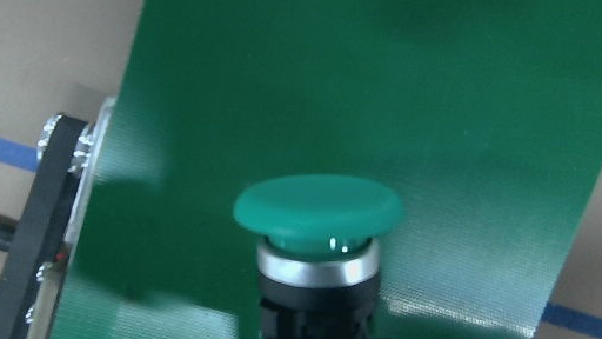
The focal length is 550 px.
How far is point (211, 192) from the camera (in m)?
0.167
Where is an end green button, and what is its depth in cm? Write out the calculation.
Position in the image: (312, 217)
Opposite edges: (234, 215), (401, 215)
Size in the image = 401 − 234 = 167 px
Actual size ≈ 4.0 cm
Distance from the camera = focal length × actual size / size in the image = 550 × 4.0 / 167 = 13.2 cm
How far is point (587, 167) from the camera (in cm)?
16.7
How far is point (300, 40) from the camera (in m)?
0.160
